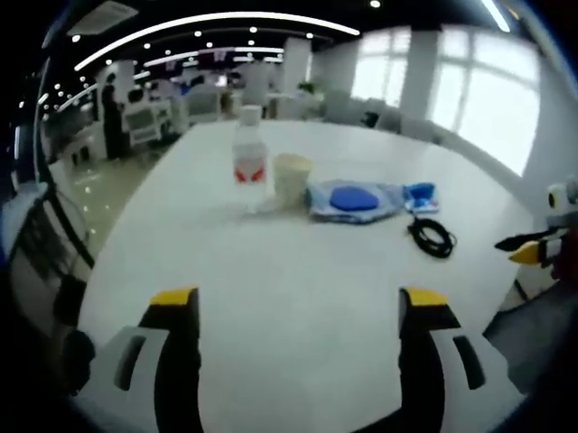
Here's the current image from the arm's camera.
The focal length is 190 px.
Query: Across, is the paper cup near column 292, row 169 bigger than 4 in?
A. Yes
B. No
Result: B
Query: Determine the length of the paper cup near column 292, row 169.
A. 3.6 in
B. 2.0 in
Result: A
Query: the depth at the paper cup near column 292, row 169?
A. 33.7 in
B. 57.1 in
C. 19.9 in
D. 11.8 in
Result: D
